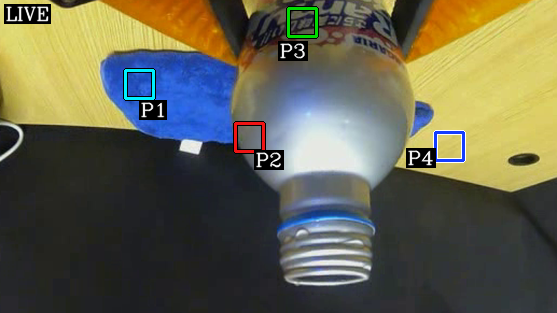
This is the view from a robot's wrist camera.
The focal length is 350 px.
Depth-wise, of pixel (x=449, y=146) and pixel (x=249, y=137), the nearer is pixel (x=249, y=137).
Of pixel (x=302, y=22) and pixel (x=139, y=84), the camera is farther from pixel (x=139, y=84).
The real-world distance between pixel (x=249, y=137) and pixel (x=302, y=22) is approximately 46 mm.
